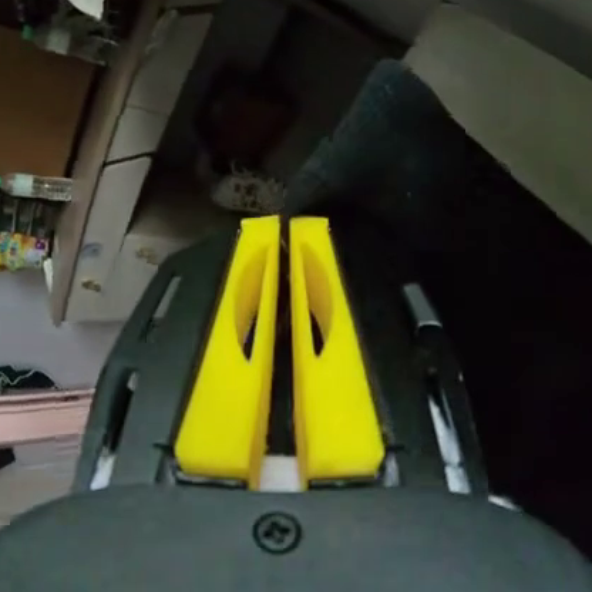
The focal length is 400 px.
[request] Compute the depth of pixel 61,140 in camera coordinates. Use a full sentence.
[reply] The camera is separated from pixel 61,140 by 107.0 cm.
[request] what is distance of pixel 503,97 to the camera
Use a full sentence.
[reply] Seen from the camera, pixel 503,97 lies at a depth of 26.8 cm.
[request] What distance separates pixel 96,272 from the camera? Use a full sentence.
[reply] The camera is separated from pixel 96,272 by 133.4 cm.
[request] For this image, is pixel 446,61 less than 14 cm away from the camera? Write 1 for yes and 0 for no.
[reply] 0
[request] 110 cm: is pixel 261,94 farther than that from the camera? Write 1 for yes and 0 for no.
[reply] 1
